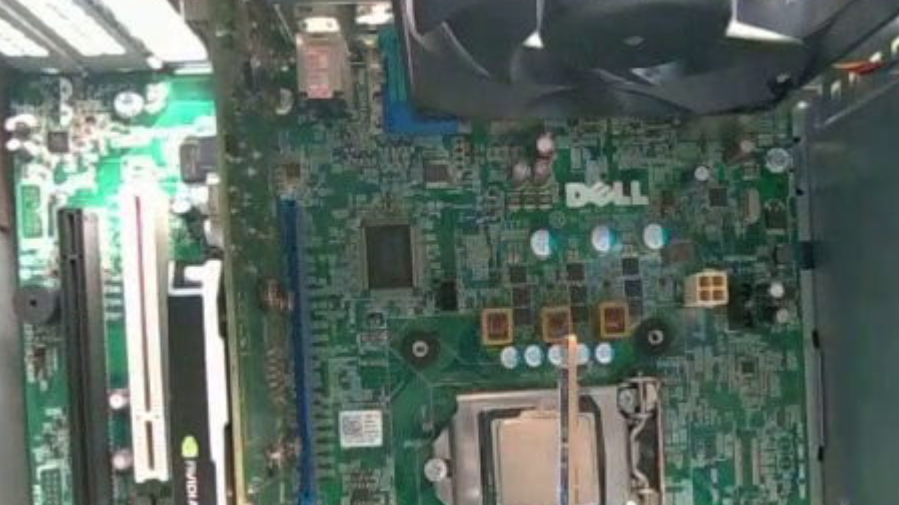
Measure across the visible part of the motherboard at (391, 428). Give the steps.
Actual size ≈ 24.3 cm
Edges: (29, 441), (803, 414)
Size in the image = √((803 - 29)² + (441 - 414)²) = 774 px
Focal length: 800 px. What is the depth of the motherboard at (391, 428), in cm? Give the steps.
Distance from the camera = focal length · actual size / size in the image = 800 · 24.3 / 774 = 25.1 cm
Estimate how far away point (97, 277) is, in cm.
23.5
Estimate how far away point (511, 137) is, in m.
0.250
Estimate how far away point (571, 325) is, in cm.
24.8
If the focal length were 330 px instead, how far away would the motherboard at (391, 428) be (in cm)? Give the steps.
Distance from the camera = focal length · actual size / size in the image = 330 · 24.3 / 774 = 10.4 cm
